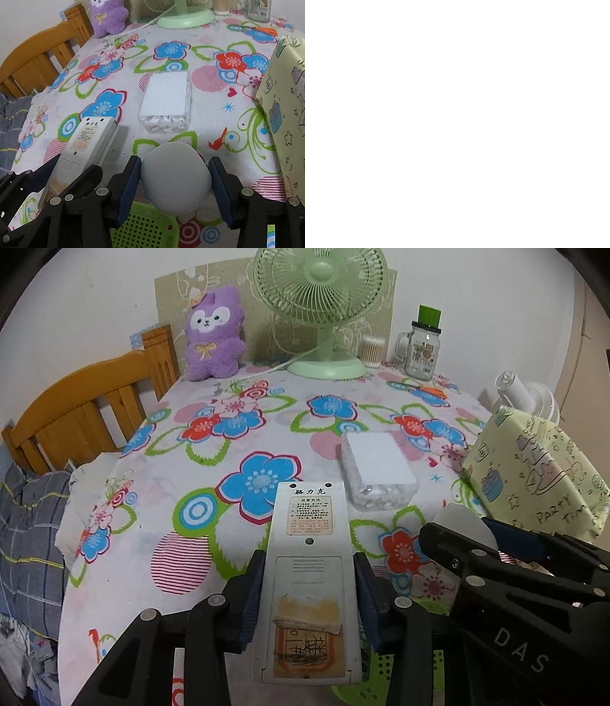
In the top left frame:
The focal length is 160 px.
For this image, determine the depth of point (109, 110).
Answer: Roughly 0.243m from the viewpoint.
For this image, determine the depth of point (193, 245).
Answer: Roughly 0.114m from the viewpoint.
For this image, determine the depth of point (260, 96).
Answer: Roughly 0.158m from the viewpoint.
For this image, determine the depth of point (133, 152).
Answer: Roughly 0.189m from the viewpoint.
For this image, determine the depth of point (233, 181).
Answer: Roughly 0.081m from the viewpoint.
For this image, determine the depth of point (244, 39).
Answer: Roughly 0.278m from the viewpoint.
